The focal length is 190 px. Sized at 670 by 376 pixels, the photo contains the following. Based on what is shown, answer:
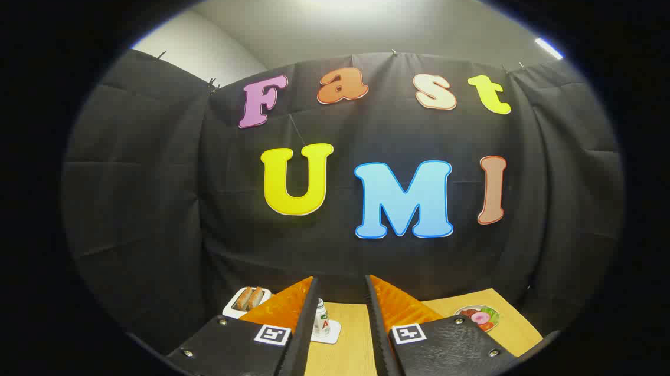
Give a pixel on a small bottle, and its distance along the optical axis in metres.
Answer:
[322, 319], 0.429 metres

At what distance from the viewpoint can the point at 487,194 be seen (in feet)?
1.73

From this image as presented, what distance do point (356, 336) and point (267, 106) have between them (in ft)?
3.31

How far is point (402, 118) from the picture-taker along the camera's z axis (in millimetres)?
576

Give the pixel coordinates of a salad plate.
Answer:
[478,317]

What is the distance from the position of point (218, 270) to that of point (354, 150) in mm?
869

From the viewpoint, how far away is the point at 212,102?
2.278ft

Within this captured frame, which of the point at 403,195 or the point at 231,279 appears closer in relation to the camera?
the point at 403,195

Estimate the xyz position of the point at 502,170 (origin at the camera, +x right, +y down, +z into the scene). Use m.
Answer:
(0.632, -0.093, 0.509)

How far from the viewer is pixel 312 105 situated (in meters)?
0.62

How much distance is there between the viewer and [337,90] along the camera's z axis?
61.5 centimetres

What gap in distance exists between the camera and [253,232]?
67.0cm

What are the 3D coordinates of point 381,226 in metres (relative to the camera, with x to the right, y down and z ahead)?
(0.151, 0.142, 0.596)

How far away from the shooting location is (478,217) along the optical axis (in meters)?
0.54

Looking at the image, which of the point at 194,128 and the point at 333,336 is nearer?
the point at 333,336

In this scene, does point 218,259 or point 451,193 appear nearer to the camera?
point 451,193

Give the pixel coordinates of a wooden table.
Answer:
(345, 354)

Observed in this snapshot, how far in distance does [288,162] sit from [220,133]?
385 millimetres

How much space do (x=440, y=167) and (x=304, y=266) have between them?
0.63 meters

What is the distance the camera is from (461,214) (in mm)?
551
